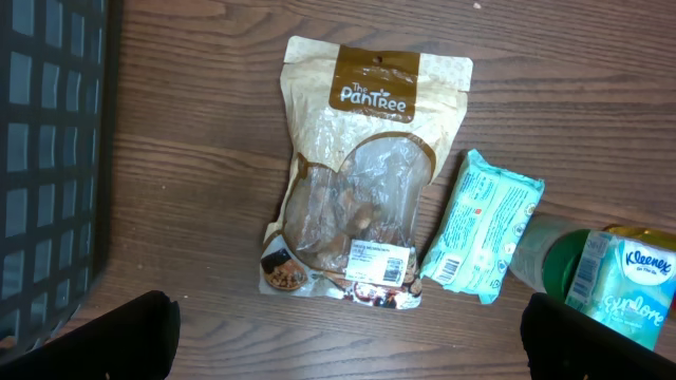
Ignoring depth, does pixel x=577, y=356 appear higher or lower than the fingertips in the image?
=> lower
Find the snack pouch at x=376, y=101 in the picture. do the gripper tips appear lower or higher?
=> lower
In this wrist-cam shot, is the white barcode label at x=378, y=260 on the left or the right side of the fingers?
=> right
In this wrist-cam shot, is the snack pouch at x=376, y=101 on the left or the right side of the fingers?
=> right
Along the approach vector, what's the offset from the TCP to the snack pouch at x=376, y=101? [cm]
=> 20.8 centimetres
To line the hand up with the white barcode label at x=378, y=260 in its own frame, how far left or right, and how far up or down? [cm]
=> right by 3.3 centimetres, down by 10.5 centimetres
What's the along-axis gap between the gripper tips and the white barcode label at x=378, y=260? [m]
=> 0.160 metres
